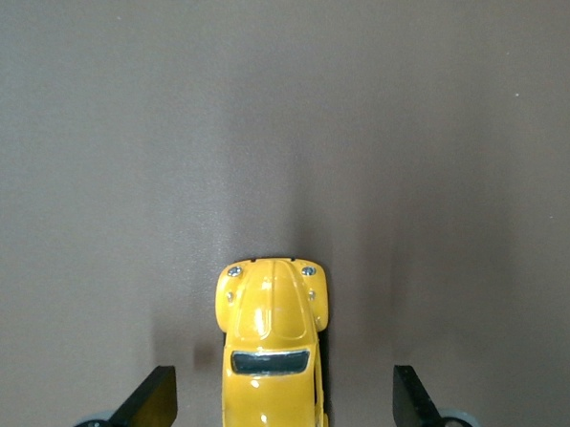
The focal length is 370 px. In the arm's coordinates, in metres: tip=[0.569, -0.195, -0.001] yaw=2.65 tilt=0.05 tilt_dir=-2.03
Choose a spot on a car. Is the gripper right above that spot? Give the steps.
Car: pixel (273, 364)
Where the gripper would land: (285, 373)
Gap right in the picture ≈ -0.003 m
Gap up in the picture ≈ 0.014 m
Picture right, in the arm's axes = (cos(yaw), sin(yaw)) = (cos(2.65), sin(2.65)) = (-0.882, 0.472)
Picture up, in the arm's axes = (-sin(yaw), cos(yaw)) = (-0.472, -0.882)
Move = gap right * picture right + gap up * picture up = -0.003 * (-0.882, 0.472) + 0.014 * (-0.472, -0.882) = (-0.004, -0.014) m
Goal = tip + move = (0.569, -0.195) + (-0.004, -0.014) = (0.565, -0.209) m
Distance to move = sqrt((-0.004)^2 + (-0.014)^2) = 0.015 m
Lined up (within 0.02 m)? 0.015 < 0.02, so yes
